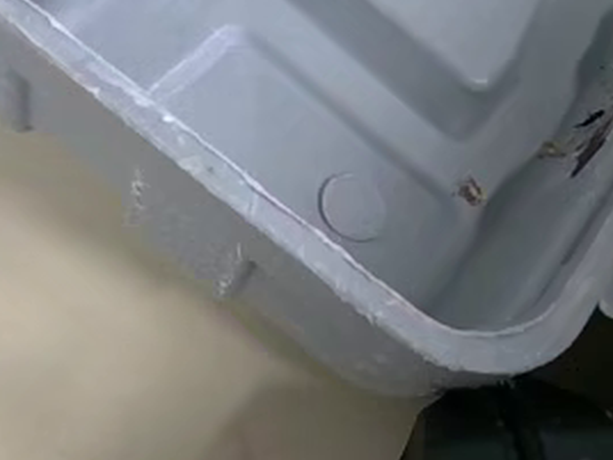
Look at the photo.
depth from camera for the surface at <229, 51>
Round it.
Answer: 11 centimetres
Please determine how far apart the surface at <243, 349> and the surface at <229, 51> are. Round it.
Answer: 4 centimetres
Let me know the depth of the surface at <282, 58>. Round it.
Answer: 11 centimetres
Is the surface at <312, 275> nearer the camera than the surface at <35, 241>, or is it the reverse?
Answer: the surface at <312, 275>
